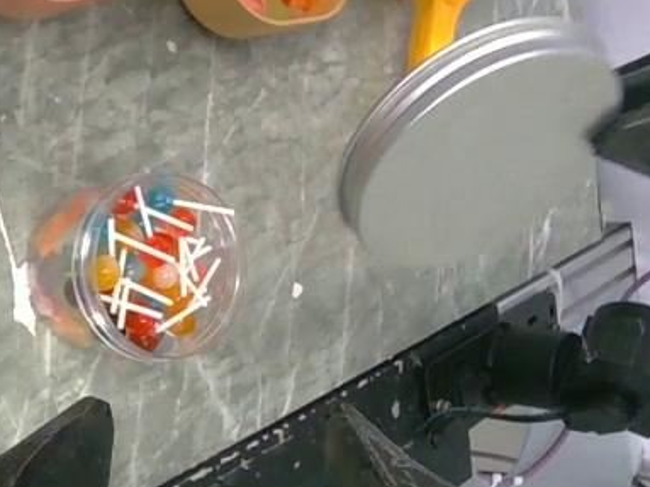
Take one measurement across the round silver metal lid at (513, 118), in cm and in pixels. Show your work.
Actual size ≈ 7.7 cm
Edge pixels: (357, 231), (604, 54)
Apparent size = sqrt((604 - 357)^2 + (231 - 54)^2) = 304 px
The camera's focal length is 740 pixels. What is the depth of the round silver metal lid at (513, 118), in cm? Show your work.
Distance = focal length * actual size / apparent size = 740 * 7.7 / 304 = 18.7 cm
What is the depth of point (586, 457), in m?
0.73
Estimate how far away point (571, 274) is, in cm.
68.4
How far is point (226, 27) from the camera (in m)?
0.38
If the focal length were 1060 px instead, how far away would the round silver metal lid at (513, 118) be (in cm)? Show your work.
Distance = focal length * actual size / apparent size = 1060 * 7.7 / 304 = 26.8 cm
